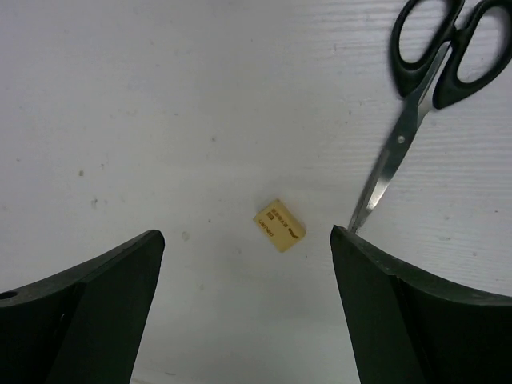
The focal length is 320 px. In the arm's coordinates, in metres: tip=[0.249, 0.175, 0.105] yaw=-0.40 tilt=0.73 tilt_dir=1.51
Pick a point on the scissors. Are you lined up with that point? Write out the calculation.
Scissors: pixel (413, 78)
Where the gripper would land if it went straight down: (281, 201)
Error right in the image: about 0.078 m
Error up in the image: about 0.077 m
Image right, in the arm's axes = (cos(yaw), sin(yaw)) = (cos(-0.40), sin(-0.40)) = (0.921, -0.389)
Image up, in the arm's axes = (-sin(yaw), cos(yaw)) = (0.389, 0.921)
Move = error right * image right + error up * image up = 0.078 * (0.921, -0.389) + 0.077 * (0.389, 0.921) = (0.102, 0.041) m
Goal = tip + move = (0.249, 0.175) + (0.102, 0.041) = (0.351, 0.216) m
Distance to move = sqrt(0.102^2 + 0.041^2) = 0.110 m
Lined up (within 0.02 m)? 0.110 >= 0.02, so no
